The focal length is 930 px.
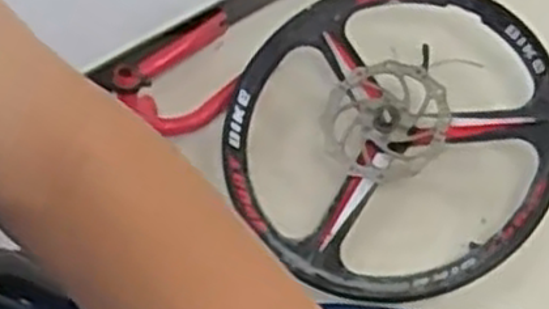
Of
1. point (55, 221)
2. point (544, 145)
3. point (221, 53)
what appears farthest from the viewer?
point (221, 53)

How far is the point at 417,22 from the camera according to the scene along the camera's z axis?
4.193 feet

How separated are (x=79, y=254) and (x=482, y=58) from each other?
3.143 ft

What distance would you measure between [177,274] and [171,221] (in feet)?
0.064

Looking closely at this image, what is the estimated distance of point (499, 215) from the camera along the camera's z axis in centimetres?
111.0

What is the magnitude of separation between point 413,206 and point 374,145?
0.116m

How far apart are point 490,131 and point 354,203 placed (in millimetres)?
191

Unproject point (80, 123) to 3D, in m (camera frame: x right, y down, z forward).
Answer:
(-0.070, -0.011, 0.348)

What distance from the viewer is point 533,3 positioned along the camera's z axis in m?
1.271

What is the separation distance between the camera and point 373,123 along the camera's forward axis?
3.583 ft

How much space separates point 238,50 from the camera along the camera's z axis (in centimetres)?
133.7

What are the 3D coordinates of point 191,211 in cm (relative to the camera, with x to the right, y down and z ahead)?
(-3.1, 2.1, 35.4)

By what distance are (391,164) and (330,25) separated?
0.226 meters

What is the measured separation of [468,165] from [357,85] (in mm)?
168

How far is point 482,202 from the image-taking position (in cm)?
112.4

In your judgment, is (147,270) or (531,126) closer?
(147,270)

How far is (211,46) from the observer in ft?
4.380

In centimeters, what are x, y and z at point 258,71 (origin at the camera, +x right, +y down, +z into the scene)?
(-2.0, -10.6, 121.4)

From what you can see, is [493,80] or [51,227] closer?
[51,227]

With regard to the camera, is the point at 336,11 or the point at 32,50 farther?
the point at 336,11

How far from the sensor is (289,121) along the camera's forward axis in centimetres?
128.8

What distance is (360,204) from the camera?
115.1 centimetres

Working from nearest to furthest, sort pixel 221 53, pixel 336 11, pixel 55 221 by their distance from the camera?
pixel 55 221, pixel 336 11, pixel 221 53
